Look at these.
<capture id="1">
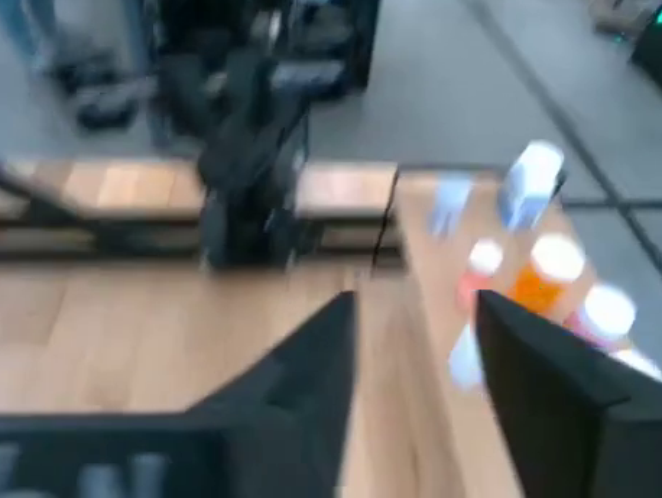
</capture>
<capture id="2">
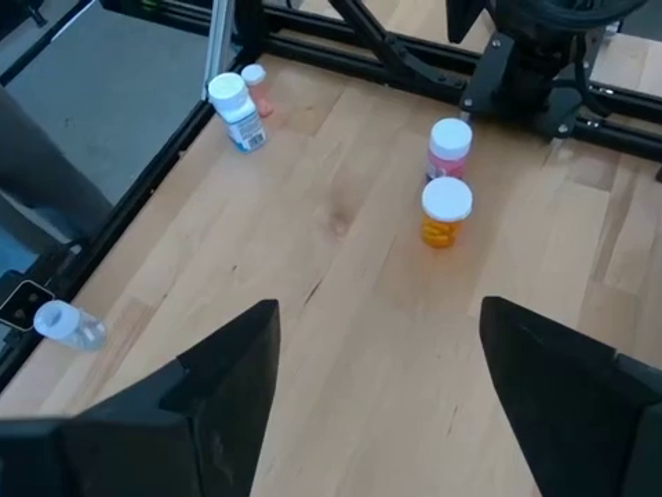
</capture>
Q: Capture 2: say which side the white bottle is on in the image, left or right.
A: Left.
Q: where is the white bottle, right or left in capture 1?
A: Right.
